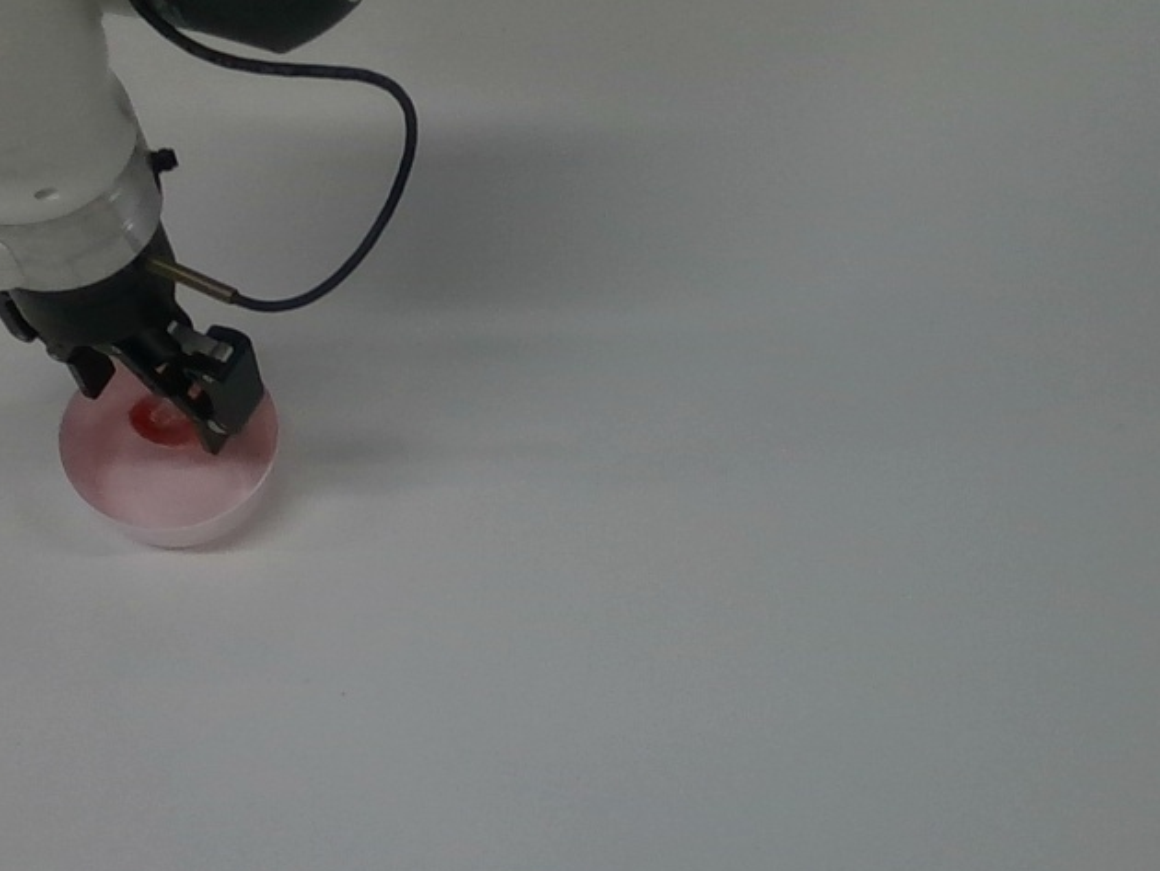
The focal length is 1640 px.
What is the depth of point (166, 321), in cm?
75.7
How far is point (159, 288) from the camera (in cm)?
74.0
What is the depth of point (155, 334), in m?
0.760
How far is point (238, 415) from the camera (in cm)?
80.0
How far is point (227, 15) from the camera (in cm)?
63.4
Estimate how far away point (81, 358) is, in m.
0.848
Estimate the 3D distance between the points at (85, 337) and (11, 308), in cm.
9.4
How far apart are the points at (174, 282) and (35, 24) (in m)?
0.190
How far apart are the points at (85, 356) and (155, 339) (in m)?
0.105
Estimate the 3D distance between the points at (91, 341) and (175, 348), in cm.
4.3
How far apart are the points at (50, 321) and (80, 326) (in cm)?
1.3
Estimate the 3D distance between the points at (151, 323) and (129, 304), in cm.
2.1
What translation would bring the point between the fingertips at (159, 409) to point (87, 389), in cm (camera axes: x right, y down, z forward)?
-3.6, -1.0, -0.6
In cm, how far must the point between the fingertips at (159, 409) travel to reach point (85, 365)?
4.4
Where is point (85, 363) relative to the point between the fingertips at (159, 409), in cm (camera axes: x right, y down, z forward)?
-3.4, -2.2, -1.9
